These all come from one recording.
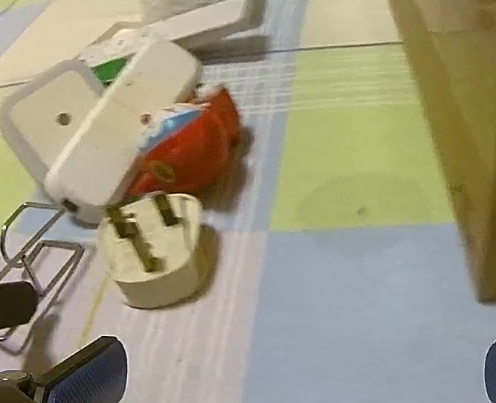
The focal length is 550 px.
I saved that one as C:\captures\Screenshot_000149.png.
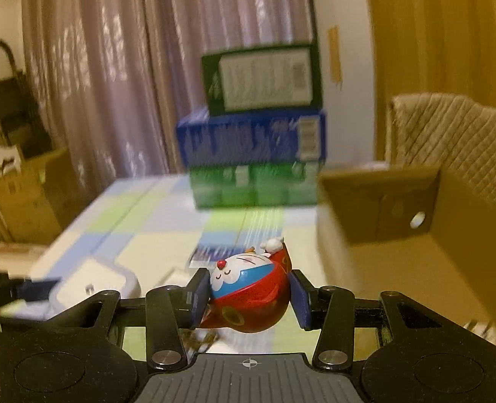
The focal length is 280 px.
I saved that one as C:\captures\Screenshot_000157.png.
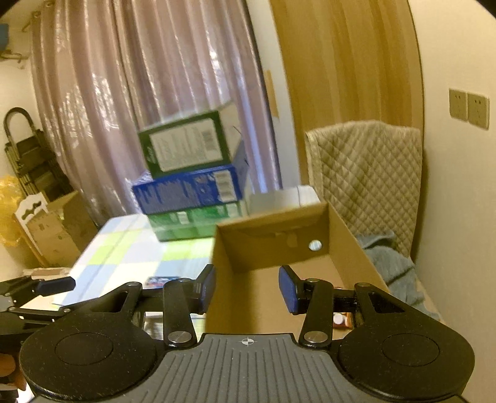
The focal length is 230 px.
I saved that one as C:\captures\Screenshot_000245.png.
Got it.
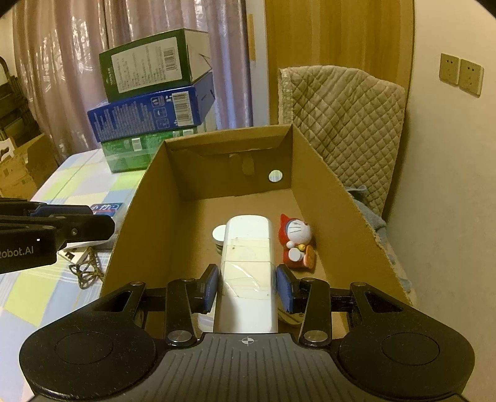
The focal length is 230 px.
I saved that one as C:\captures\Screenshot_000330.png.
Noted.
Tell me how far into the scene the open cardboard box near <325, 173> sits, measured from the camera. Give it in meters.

0.248

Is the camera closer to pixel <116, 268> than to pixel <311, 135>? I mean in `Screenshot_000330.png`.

Yep.

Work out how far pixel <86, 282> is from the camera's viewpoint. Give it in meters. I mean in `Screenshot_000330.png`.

0.293

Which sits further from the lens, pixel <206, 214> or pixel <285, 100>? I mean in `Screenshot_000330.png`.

pixel <285, 100>

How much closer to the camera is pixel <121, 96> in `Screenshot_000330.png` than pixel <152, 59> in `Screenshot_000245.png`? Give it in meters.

0.756

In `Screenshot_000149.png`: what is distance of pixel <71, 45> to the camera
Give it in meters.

0.463

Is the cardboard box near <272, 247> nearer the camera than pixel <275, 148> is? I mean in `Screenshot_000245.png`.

Yep.

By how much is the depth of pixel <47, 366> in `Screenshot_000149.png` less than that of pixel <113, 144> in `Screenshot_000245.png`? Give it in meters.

1.239

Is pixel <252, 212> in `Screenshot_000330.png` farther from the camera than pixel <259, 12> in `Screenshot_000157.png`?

Nope.

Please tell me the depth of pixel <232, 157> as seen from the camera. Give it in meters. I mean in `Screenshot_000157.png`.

0.527

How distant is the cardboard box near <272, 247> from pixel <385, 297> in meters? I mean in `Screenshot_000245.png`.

0.375

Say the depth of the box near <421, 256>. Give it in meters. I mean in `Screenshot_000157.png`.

0.377

